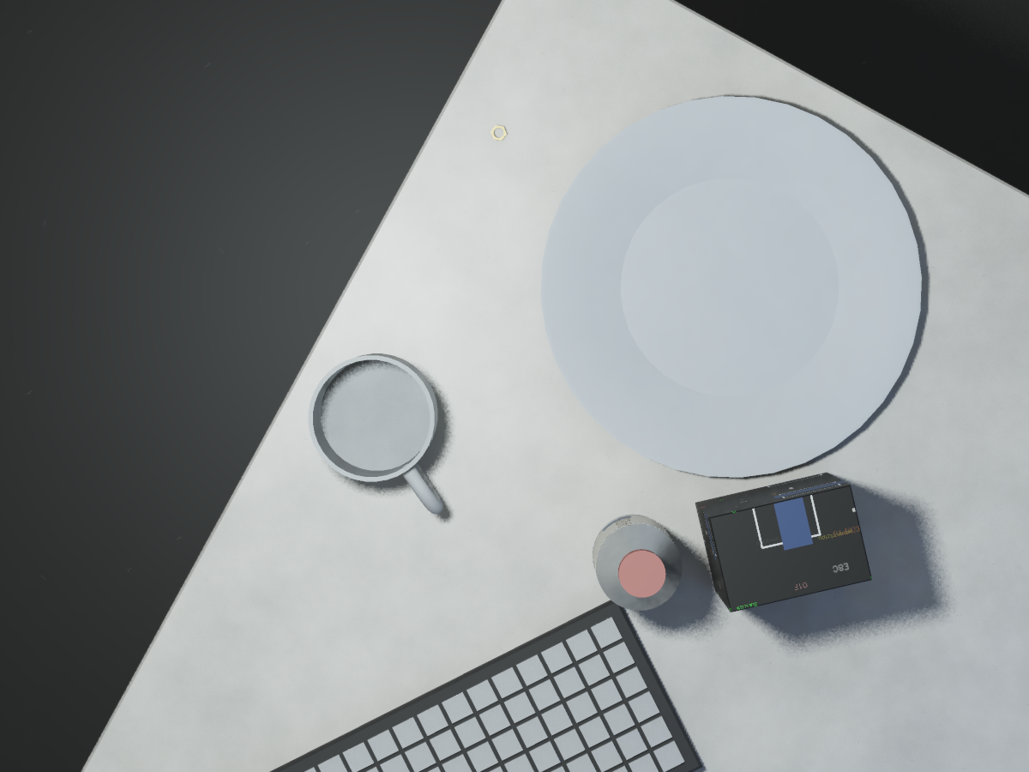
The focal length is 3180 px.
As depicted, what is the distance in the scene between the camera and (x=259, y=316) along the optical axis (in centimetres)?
284.3

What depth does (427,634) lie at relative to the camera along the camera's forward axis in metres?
2.189

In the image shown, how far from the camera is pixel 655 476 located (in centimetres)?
218.6

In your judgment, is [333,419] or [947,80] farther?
[947,80]

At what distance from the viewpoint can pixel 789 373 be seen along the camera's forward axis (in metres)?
2.181

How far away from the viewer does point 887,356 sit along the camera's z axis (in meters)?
2.169

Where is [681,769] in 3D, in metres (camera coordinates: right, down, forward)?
(0.114, 0.263, 2.177)

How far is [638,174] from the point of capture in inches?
85.44

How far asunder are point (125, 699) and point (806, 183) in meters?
0.586

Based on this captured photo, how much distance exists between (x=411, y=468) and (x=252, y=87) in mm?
811

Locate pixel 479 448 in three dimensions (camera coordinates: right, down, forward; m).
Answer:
(-0.024, 0.043, 2.186)

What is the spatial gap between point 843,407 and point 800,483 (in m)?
0.068

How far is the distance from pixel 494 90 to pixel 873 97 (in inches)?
29.12

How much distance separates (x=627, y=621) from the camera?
2.175 meters

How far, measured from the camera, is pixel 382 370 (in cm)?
218.1

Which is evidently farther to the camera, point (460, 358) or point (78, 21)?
point (78, 21)
